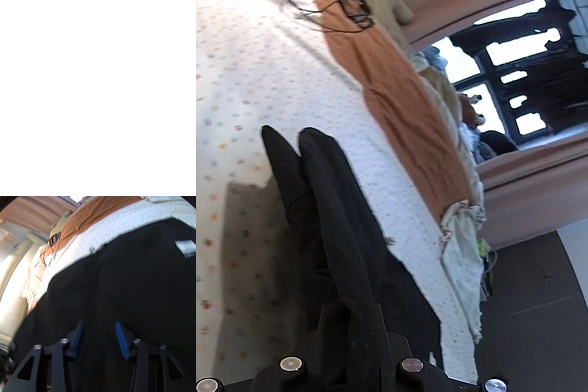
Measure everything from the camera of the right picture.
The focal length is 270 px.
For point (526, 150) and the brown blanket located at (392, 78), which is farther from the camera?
Point (526, 150), I'd say.
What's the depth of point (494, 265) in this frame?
207.1 centimetres, roughly.
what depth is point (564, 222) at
The camera is 192.5 centimetres from point (564, 222).
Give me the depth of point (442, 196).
I'd estimate 106.5 centimetres.
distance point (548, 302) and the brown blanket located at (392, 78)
Around 172.9 centimetres.
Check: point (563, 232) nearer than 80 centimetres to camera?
nope
